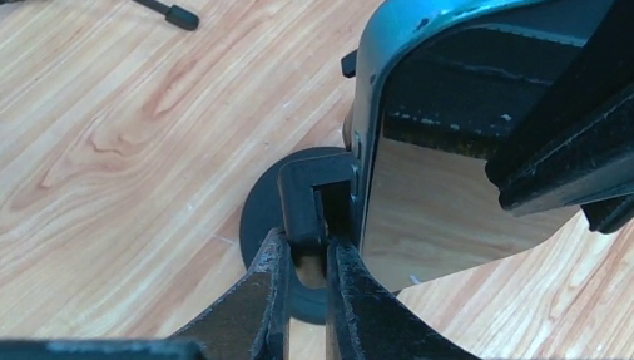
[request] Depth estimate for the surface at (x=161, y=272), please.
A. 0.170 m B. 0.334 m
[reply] B
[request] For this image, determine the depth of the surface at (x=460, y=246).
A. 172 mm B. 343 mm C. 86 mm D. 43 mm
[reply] A
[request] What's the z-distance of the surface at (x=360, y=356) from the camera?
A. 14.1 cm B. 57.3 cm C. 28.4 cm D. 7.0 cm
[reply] D
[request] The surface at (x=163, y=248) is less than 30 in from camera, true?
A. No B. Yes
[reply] B
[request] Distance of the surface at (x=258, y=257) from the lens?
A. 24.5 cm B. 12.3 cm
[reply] B
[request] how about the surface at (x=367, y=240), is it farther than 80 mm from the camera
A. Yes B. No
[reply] A
